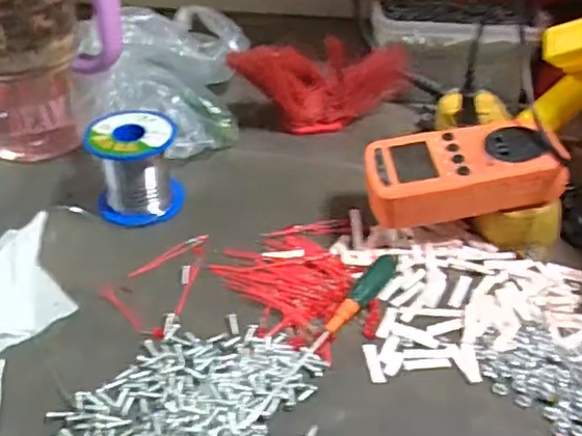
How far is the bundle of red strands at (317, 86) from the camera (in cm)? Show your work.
Edge pixels: (239, 74), (405, 51)
Real span ≈ 15.4 cm
Span in pixels = √((405 − 239)² + (74 − 51)²) = 168 px
Focal length ≈ 610 px
Distance from the camera = focal length × real span / span in pixels = 610 × 15.4 / 168 = 55.9 cm
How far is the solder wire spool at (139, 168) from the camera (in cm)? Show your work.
Edge pixels: (133, 110), (133, 226)
Real span ≈ 8.8 cm
Span in pixels = 226 − 110 = 116 px
Distance from the camera = focal length × real span / span in pixels = 610 × 8.8 / 116 = 46.3 cm
